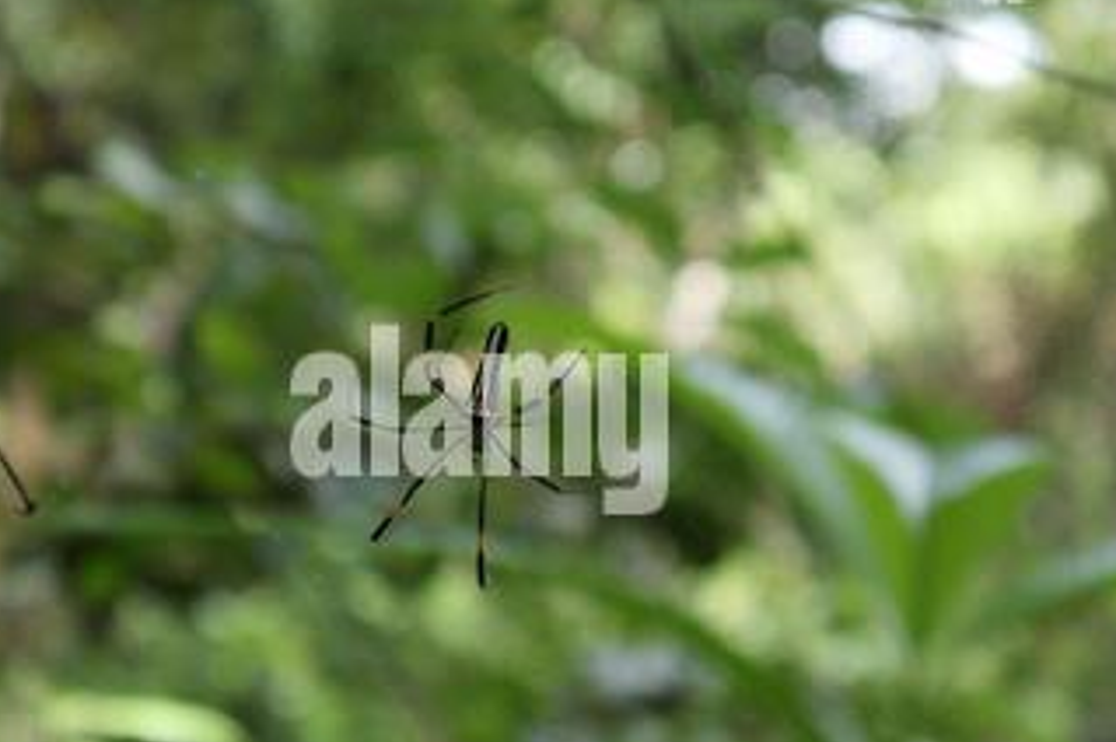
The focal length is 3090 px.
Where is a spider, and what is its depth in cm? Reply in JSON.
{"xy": [474, 421], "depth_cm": 108.9}
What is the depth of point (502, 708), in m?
2.096
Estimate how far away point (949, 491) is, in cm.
173.1
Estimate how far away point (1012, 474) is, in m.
1.707
